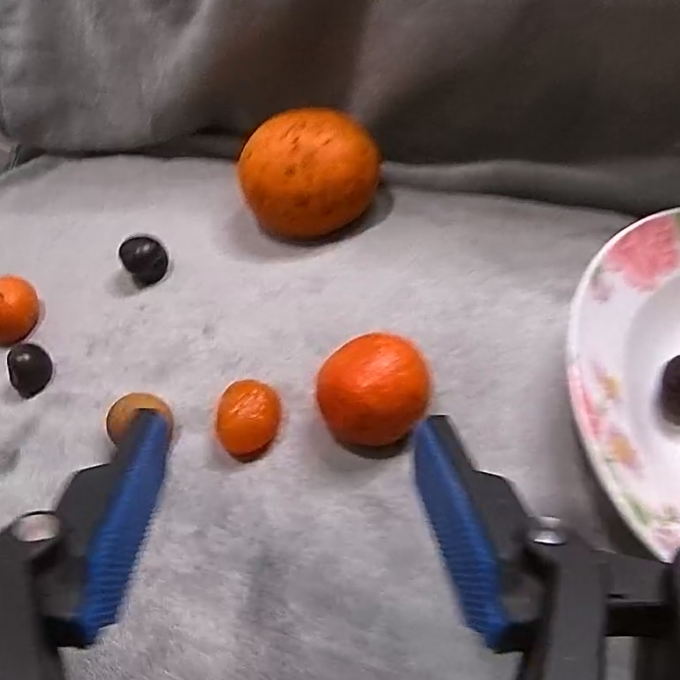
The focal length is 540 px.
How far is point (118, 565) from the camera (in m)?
0.075
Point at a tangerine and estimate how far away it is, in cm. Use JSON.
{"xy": [372, 389], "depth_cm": 17.0}
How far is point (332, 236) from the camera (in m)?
0.276
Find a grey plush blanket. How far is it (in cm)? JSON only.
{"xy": [300, 611], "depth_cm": 14.6}
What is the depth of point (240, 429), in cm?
18.8
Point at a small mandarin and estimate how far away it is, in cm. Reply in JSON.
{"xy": [249, 418], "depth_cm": 18.9}
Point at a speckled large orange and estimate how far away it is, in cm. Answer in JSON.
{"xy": [309, 172], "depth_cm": 25.1}
